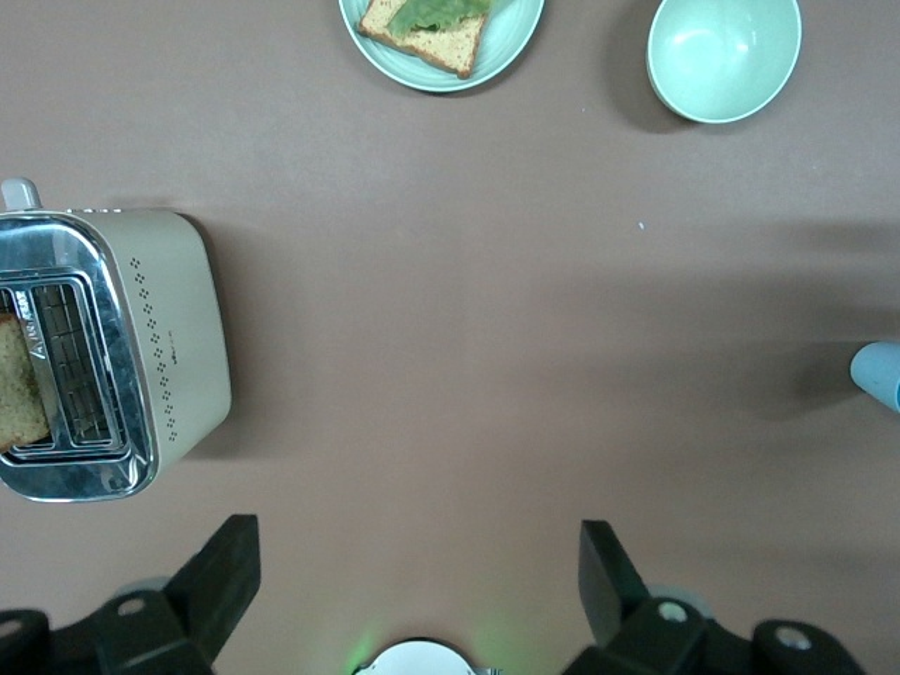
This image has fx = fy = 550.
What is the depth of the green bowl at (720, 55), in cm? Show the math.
Actual span ≈ 13.2 cm
Opposite edges: (647, 61), (795, 61)
Apparent span = 795 - 647 = 148 px
Depth = focal length × actual span / apparent span = 550 × 13.2 / 148 = 49.1 cm
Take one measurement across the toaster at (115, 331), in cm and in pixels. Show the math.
Actual span ≈ 25.9 cm
Opposite edges: (115, 208), (115, 498)
Apparent span = 498 - 208 = 290 px
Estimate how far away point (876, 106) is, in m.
0.545
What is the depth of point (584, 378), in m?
0.623
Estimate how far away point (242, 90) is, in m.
0.559
